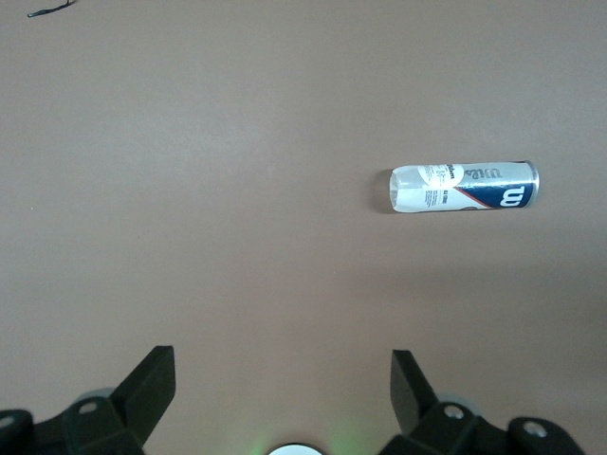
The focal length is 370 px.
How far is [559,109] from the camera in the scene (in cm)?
60.7

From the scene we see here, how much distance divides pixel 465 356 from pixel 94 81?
2.679ft

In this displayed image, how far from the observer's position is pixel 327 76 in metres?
0.61

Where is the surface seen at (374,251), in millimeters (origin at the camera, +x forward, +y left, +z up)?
(651, -120, -36)

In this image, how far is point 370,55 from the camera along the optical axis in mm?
602

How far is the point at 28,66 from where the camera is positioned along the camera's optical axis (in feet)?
2.03

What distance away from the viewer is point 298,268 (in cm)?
65.9

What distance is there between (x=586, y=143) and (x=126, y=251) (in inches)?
32.30

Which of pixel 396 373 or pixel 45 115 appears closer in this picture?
pixel 396 373

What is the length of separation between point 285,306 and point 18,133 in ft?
1.83

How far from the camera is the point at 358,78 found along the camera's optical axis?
1.995 feet

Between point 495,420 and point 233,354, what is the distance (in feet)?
1.68

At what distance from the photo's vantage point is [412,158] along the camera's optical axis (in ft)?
2.05

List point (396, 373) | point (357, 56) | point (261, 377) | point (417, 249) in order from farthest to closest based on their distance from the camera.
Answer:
1. point (261, 377)
2. point (417, 249)
3. point (357, 56)
4. point (396, 373)

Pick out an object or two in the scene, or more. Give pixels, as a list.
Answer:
- clear Wilson ball can (464,187)

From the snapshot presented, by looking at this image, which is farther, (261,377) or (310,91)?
(261,377)

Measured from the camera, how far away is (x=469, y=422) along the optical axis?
0.10 meters

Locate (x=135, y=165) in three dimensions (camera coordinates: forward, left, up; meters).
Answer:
(0.639, 0.299, 0.116)
